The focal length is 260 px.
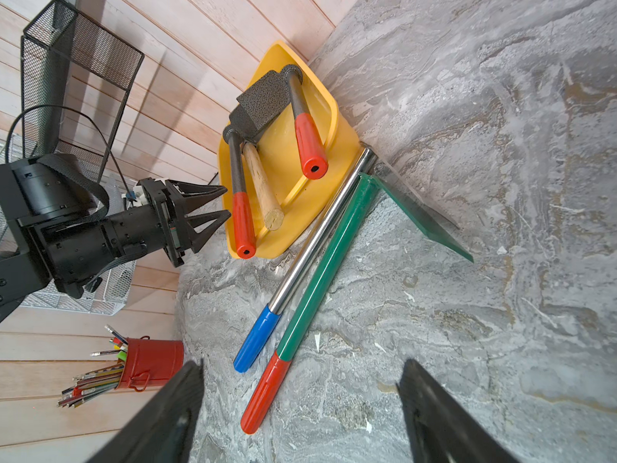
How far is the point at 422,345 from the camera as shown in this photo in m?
0.233

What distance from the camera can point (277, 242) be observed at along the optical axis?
379 mm

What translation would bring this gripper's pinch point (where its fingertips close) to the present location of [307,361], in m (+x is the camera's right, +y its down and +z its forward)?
(-0.001, 0.103, 0.233)

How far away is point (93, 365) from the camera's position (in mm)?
627

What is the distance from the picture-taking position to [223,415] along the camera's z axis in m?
0.432

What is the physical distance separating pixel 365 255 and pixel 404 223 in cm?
5.6

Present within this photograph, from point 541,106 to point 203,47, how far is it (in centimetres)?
58.7

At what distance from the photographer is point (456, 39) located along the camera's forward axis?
286 millimetres

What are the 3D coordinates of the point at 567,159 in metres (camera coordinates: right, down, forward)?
(0.189, -0.049, 0.193)

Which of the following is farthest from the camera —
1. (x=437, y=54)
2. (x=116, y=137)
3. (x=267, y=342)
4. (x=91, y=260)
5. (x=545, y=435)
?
(x=116, y=137)

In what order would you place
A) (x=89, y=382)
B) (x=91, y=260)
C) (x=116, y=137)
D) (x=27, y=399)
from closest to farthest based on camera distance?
(x=91, y=260) < (x=89, y=382) < (x=27, y=399) < (x=116, y=137)

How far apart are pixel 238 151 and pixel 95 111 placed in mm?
434

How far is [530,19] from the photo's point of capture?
9.27 inches

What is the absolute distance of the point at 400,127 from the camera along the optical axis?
31.2cm

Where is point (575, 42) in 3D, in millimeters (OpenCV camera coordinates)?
(210, -139, 208)

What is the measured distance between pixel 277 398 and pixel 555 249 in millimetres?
336

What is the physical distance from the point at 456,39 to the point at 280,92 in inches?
12.54

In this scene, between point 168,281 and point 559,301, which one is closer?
point 559,301

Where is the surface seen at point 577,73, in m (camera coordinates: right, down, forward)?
(0.205, -0.112, 0.202)

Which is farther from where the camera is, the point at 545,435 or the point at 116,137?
the point at 116,137

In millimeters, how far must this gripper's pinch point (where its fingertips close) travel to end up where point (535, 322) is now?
182

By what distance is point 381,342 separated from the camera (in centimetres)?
26.1

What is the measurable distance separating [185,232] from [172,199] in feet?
0.144

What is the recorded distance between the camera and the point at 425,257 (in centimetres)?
25.1

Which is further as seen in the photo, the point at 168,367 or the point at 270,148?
the point at 168,367

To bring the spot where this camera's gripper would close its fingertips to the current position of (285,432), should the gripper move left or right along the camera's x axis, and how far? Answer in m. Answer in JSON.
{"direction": "left", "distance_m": 0.027}

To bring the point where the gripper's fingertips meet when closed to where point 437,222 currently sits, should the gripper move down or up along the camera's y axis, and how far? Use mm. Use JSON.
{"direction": "up", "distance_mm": 58}
